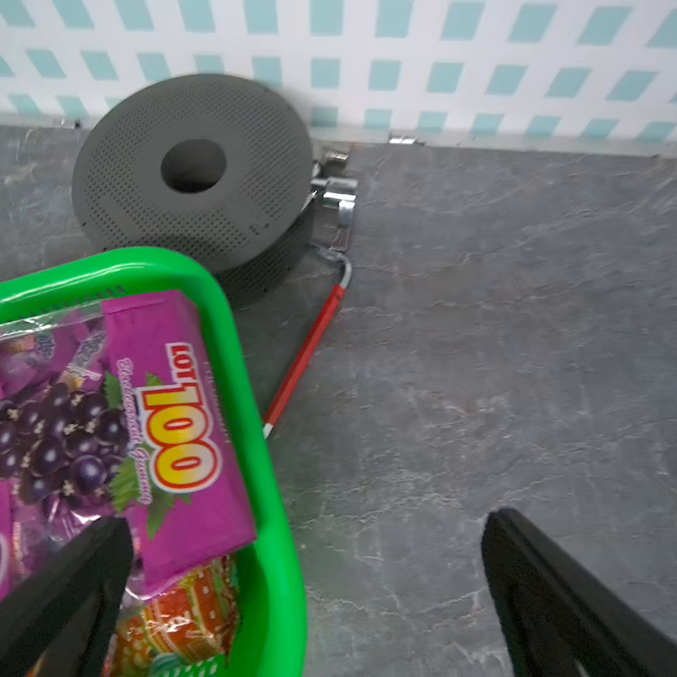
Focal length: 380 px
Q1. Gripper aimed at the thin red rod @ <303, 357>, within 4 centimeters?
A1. No

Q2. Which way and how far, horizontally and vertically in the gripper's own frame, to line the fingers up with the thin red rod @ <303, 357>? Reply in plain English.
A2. The sideways and vertical offset from the gripper's axis to the thin red rod @ <303, 357> is 0.2 inches left and 2.8 inches down.

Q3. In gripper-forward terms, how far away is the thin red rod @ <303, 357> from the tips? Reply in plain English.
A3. Depth-wise, along the approach, the thin red rod @ <303, 357> lies in front of the fingers by 8.2 inches.

